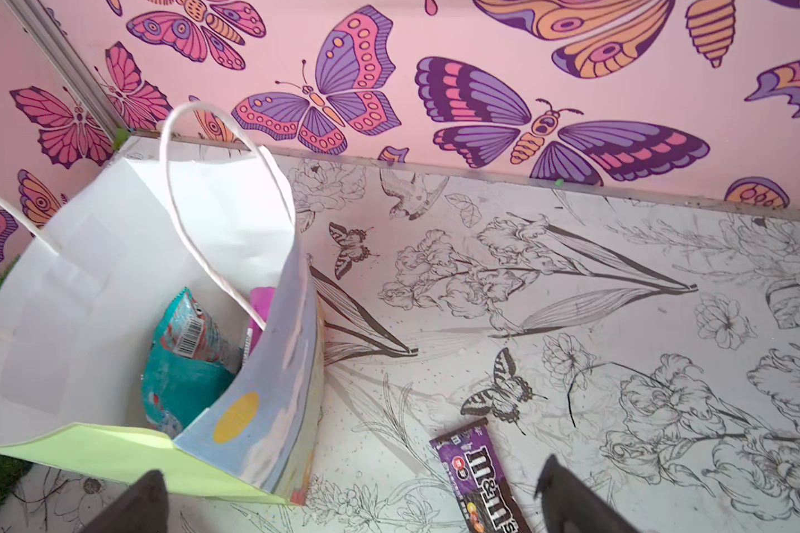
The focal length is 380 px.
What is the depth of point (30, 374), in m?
0.238
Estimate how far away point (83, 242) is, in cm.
27.8
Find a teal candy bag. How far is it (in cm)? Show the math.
Location: (186, 367)
Opposite edges: (143, 401), (217, 327)
Size in pixels = sqrt((217 - 143)^2 + (401 - 327)^2) = 105 px
Physical size: about 9.4 cm
Distance from the camera = focal length * physical size / size in pixels = 380 * 9.4 / 105 = 34.0 cm
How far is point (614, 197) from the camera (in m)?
0.526
